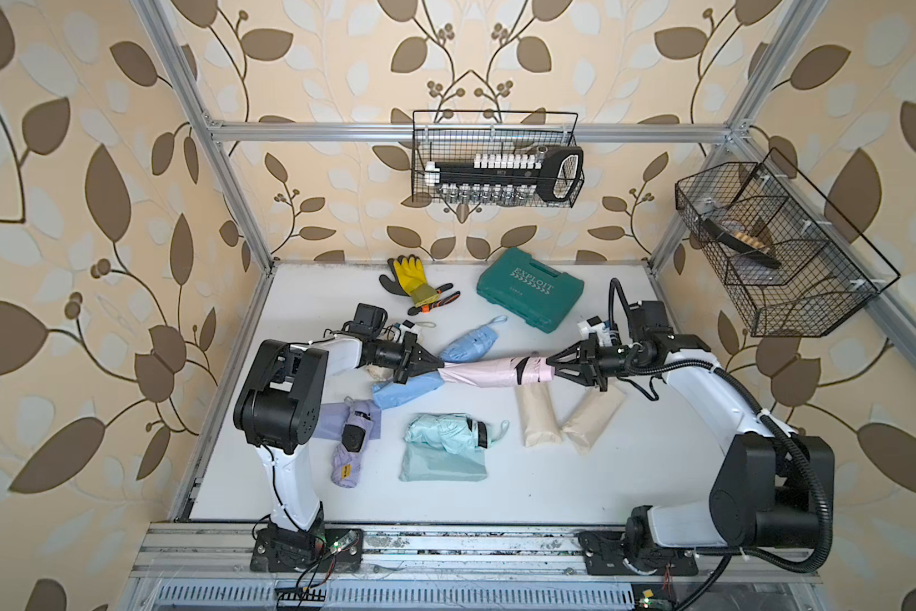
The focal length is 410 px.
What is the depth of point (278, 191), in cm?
107.7
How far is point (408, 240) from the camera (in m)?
1.199
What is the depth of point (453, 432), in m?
0.854
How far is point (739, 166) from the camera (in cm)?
94.1
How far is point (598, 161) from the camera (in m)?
1.006
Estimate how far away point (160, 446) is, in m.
0.810
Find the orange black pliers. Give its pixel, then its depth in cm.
(414, 310), 110.6 cm
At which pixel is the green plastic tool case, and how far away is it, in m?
(512, 281), 1.125 m
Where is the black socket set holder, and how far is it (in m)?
(552, 173), 0.853 m
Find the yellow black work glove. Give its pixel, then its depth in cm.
(407, 278), 115.9 cm
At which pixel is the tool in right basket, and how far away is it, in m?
(739, 242), 0.752 m
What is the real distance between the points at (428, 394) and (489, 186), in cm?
48.9
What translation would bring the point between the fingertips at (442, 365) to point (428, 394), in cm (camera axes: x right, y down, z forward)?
-3.2, 7.8, 5.9
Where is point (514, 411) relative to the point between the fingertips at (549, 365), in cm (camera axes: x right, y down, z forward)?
-4.9, 12.3, 11.2
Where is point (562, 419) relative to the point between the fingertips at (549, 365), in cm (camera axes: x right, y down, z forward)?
5.7, 13.6, 10.1
